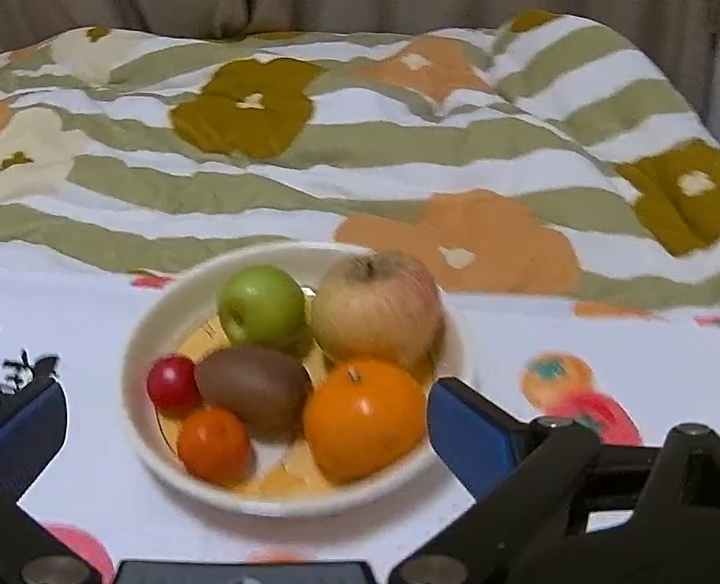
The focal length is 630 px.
**Question:** Along the viewing direction, how far away is the surface at (409, 412)? Report lengths in centimetres.
**Answer:** About 30.1 cm

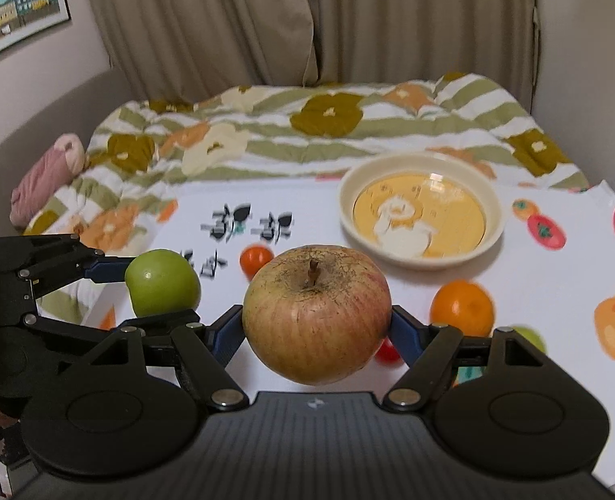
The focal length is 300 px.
**Question:** Along the viewing direction, how far away is the surface at (88, 314)? Report lengths in centimetres.
**Answer:** About 26.4 cm

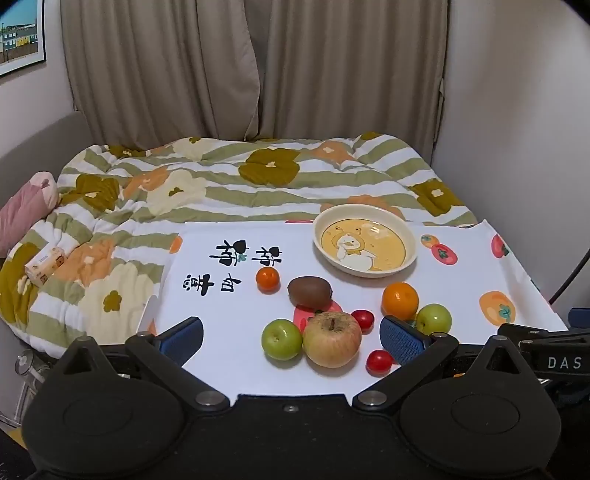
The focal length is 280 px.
**Question:** Along the viewing direction, how far away is the surface at (193, 134)? Report lengths in centimetres.
**Answer:** About 134.8 cm

